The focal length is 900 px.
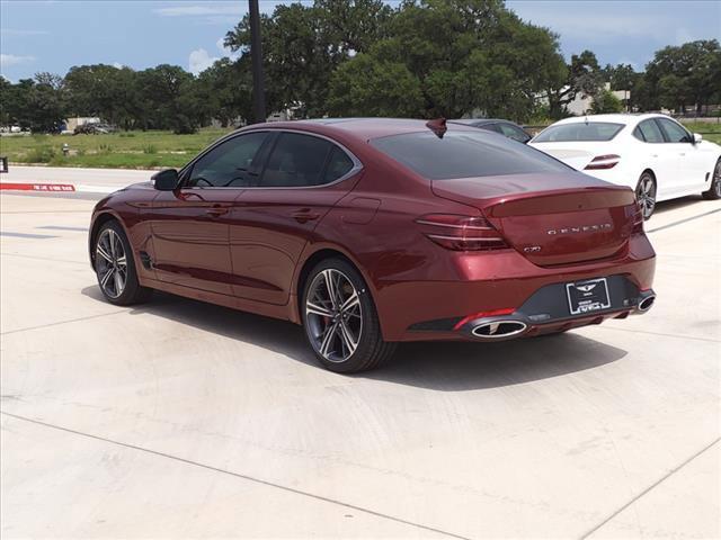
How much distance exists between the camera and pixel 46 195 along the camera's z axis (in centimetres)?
2077

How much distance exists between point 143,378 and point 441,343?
2.06 meters

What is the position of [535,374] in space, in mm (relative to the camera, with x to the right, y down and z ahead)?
(1080, 643, 5535)

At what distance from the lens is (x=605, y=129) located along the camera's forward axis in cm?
1243

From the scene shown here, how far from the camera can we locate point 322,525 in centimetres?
359

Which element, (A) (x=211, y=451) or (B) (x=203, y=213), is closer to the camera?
(A) (x=211, y=451)

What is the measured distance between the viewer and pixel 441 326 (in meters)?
5.06

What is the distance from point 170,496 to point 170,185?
144 inches

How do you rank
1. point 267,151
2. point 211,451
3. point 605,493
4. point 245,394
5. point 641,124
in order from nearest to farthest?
point 605,493 → point 211,451 → point 245,394 → point 267,151 → point 641,124

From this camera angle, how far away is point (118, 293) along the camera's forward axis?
7918 millimetres

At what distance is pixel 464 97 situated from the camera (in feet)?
257

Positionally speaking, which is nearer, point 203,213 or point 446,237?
point 446,237

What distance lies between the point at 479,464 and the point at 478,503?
43 centimetres

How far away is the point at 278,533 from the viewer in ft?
11.6

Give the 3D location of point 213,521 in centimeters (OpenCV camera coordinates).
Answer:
(-60, 103, 368)

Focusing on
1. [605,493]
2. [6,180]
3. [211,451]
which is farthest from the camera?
[6,180]

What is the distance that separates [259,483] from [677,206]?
1165cm

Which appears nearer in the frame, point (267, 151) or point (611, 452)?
point (611, 452)

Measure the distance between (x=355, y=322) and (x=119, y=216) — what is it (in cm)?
306

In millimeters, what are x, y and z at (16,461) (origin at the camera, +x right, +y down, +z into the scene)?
(-1716, 958, 4477)

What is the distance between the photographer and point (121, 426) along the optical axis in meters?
4.90

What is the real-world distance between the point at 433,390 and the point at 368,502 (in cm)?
157

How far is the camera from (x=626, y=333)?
650 cm
